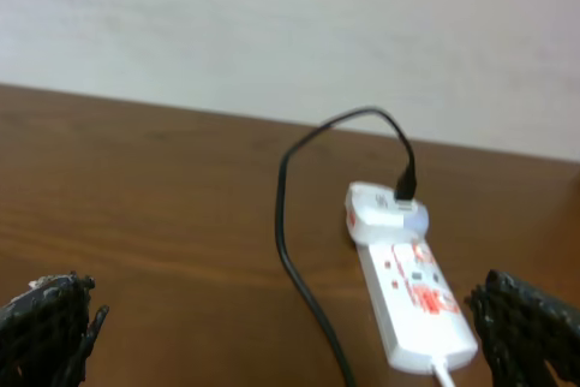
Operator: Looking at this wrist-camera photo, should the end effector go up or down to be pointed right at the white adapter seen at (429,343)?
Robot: Down
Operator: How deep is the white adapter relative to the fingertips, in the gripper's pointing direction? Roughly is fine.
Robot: 12 cm
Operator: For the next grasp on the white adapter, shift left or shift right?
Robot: Right
